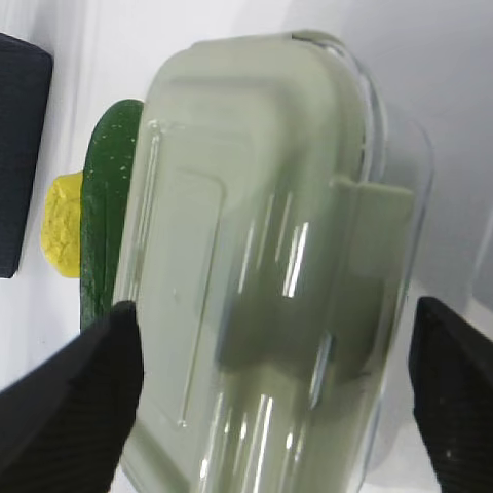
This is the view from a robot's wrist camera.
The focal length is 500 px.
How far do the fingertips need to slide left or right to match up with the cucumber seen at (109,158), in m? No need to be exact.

left: 0.08 metres

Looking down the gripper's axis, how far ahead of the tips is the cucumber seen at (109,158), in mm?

149 millimetres

